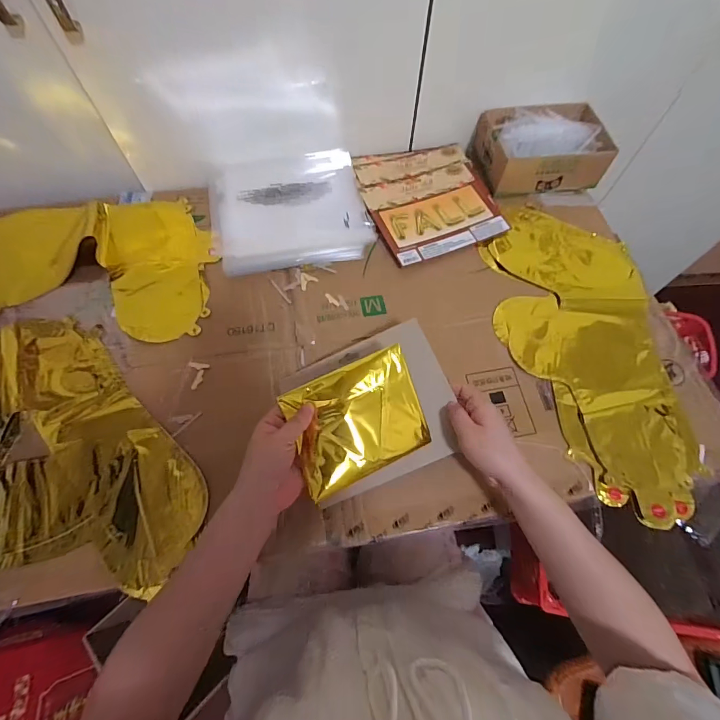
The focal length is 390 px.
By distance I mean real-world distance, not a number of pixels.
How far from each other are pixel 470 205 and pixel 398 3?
0.970 feet

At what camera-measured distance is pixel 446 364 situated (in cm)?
51.2

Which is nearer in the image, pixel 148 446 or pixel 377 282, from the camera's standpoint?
pixel 148 446

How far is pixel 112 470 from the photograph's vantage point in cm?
44.3

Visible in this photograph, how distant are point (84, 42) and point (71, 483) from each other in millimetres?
524

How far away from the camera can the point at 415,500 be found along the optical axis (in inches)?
17.43

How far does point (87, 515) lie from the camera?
1.401ft

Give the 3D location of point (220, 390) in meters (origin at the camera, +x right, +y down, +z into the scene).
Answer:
(-0.177, 0.038, 0.492)

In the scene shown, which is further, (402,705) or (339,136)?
(339,136)

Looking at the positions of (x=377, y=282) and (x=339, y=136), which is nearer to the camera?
(x=377, y=282)

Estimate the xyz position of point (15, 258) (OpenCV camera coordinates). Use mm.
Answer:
(-494, -145, 555)

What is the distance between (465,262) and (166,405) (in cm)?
45.8

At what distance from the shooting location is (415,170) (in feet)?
2.145

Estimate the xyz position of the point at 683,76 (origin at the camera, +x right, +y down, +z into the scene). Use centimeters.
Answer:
(53.1, -46.6, 63.3)

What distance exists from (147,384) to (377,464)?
30.7 cm

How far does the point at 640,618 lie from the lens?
0.345 m

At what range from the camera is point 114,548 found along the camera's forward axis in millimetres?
414

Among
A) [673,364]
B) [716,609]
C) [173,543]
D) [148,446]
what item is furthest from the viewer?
[716,609]

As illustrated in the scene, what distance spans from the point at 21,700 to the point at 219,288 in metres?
0.885

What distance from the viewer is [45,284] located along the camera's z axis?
0.546 meters

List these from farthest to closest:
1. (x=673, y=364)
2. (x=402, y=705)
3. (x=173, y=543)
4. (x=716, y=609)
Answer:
(x=716, y=609)
(x=673, y=364)
(x=173, y=543)
(x=402, y=705)

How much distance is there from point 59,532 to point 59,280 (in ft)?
1.123

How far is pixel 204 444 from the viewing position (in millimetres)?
462
